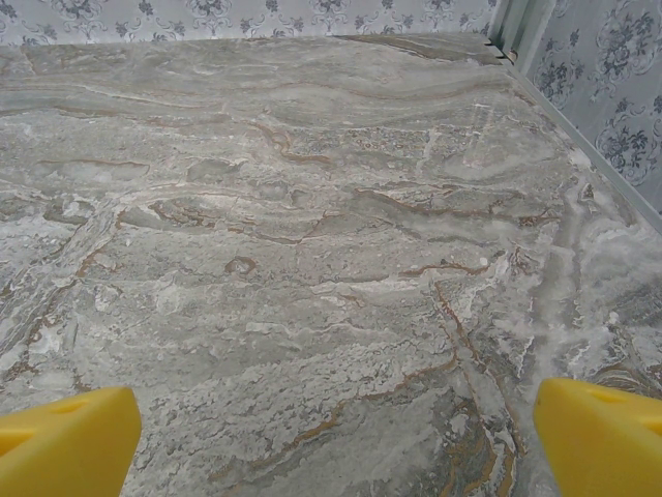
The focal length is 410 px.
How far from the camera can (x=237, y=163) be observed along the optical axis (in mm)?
252

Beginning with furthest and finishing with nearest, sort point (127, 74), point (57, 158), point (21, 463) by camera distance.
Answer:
point (127, 74) → point (57, 158) → point (21, 463)

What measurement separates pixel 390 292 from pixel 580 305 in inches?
3.63

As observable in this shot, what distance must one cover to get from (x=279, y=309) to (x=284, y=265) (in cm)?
2.5

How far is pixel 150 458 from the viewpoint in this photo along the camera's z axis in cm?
14.3

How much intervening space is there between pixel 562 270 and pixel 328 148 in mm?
155

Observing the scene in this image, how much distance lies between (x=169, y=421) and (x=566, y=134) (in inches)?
12.01

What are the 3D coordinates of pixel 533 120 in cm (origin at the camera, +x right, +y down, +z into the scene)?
(14.9, -9.5, 29.7)

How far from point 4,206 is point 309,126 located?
0.186m

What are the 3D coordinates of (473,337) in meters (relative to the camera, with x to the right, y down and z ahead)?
(0.063, 0.039, 0.180)

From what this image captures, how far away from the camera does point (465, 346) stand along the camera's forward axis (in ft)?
0.580

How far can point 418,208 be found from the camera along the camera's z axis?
23.2 centimetres

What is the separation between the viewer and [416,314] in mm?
186

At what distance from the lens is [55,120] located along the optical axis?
27.4 cm

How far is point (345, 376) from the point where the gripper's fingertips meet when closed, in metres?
0.075

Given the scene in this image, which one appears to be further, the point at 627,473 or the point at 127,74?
the point at 127,74

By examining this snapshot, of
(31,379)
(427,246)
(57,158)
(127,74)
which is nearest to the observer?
(31,379)

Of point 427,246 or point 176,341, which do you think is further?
point 427,246

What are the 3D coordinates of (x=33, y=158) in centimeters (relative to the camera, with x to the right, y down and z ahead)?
(-18.4, -5.6, 24.6)

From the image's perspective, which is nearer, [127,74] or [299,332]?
[299,332]

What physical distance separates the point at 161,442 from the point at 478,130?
10.47 inches

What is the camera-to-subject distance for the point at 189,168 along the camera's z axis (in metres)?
0.247

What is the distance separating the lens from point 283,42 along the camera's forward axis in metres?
0.364

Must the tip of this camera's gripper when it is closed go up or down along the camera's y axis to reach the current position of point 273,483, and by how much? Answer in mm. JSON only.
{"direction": "down", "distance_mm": 46}

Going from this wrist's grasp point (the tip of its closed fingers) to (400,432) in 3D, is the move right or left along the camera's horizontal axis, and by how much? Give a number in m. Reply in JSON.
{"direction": "right", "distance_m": 0.025}

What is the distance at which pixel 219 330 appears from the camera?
17.7cm

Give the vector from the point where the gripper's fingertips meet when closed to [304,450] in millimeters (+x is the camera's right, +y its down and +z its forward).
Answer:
(-11, 38, 54)
